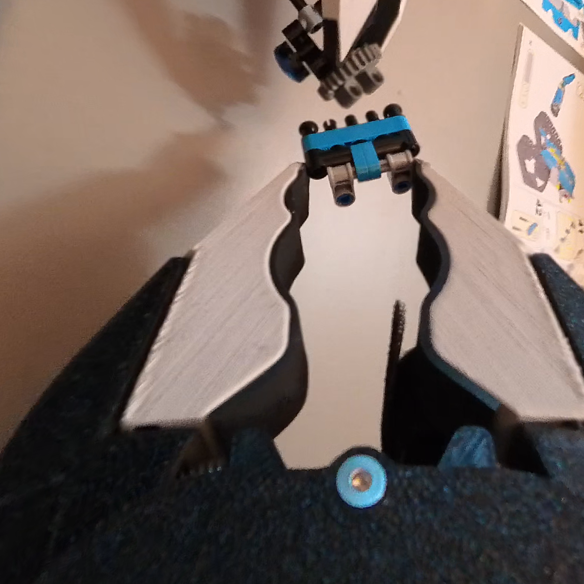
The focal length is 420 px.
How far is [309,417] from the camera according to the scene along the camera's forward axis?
23.5 centimetres

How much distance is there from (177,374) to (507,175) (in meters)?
0.273

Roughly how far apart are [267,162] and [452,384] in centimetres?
16.0

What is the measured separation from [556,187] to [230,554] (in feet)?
1.121

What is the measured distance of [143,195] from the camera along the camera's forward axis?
7.21 inches

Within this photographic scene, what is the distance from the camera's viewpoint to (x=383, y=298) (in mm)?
246

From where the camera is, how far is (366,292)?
24.0 centimetres

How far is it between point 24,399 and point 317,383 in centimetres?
12.1

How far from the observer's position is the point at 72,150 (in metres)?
0.170

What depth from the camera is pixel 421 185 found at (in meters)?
0.115

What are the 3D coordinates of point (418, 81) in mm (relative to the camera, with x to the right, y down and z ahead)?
(77, -130, 233)

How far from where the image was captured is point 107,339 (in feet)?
0.276

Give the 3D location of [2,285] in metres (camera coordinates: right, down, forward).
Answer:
(-0.098, -0.005, 0.171)

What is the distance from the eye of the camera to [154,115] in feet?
0.587

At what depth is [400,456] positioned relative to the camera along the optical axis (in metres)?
0.261

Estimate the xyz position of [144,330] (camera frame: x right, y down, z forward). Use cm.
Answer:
(-2.5, 0.6, 8.4)
